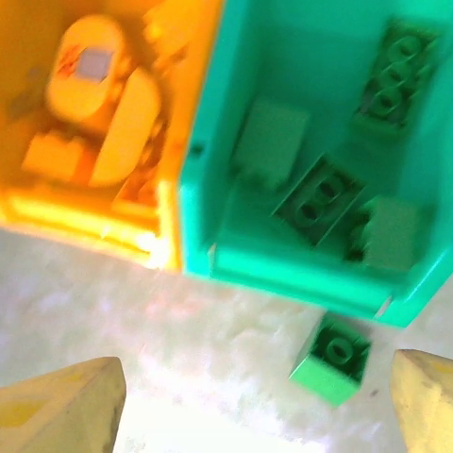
Hit the small green lego @ (326, 192) sideways toward the nearest side edge of the frame. Which way is that, left or right? Answer: right
If the camera panned left, would the small green lego @ (326, 192)'s distance from the centre of the view grow? Answer: yes
